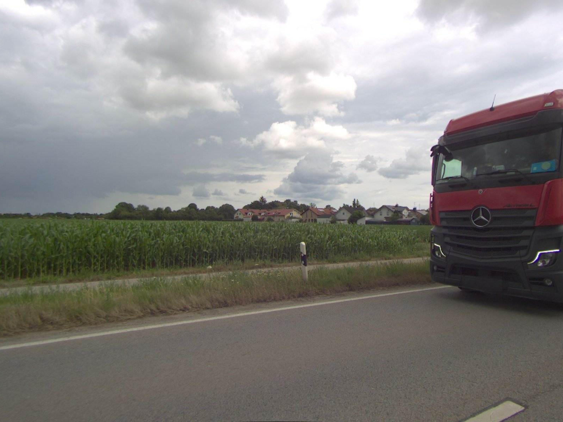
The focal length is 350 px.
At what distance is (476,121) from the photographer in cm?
724

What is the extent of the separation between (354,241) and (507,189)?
38.6ft

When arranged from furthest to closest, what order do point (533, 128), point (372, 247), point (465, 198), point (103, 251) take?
1. point (372, 247)
2. point (103, 251)
3. point (465, 198)
4. point (533, 128)

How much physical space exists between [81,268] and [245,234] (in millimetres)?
6004

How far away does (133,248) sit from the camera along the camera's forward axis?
11.8 m

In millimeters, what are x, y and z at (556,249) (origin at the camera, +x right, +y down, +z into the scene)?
(4596, 614, 5796)

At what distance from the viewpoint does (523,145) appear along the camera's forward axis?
7.31 m

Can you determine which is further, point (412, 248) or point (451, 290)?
point (412, 248)

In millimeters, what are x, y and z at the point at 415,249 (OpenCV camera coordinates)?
(6790, 1906, 17589)

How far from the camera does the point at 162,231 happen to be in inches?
521

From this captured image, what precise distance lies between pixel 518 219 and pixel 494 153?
12.2 ft

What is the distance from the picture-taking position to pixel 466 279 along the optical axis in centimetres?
701

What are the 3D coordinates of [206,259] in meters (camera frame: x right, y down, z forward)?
(-3.15, 1.94, 14.53)

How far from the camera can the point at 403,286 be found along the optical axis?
7840mm

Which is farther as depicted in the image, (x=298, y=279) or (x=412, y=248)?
(x=412, y=248)

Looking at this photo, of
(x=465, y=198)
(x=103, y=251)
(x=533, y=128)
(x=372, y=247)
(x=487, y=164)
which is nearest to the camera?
(x=533, y=128)

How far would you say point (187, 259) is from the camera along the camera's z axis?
41.9ft

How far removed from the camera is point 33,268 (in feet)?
35.0

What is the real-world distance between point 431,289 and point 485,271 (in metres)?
1.19

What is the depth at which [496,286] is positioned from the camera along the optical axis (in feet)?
25.9

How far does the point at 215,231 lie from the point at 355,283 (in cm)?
795

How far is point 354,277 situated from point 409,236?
14.0 m

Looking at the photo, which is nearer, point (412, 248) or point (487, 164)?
point (487, 164)
